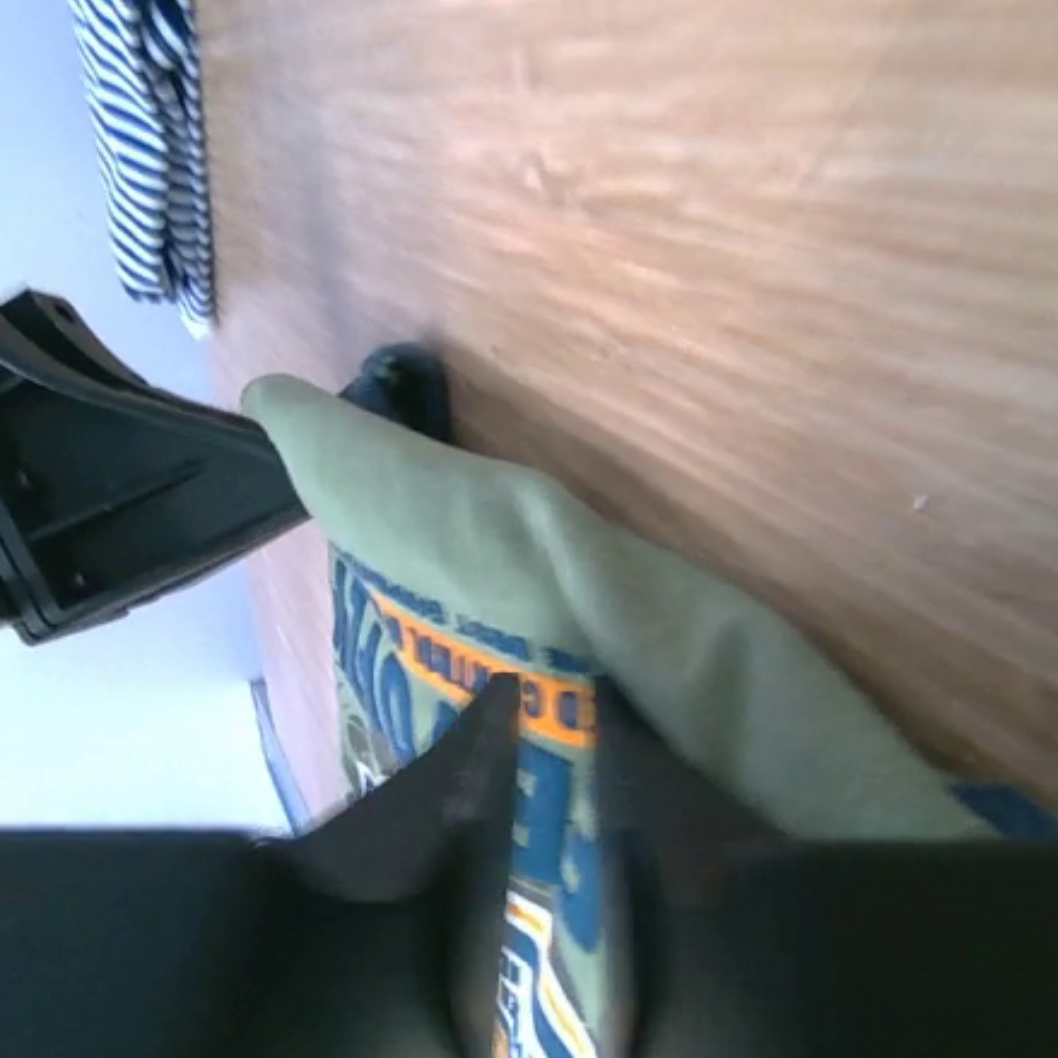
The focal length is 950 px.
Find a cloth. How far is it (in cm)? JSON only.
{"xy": [140, 59], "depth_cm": 39.1}
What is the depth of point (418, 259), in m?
0.22
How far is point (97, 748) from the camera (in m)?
0.80
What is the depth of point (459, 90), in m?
0.18
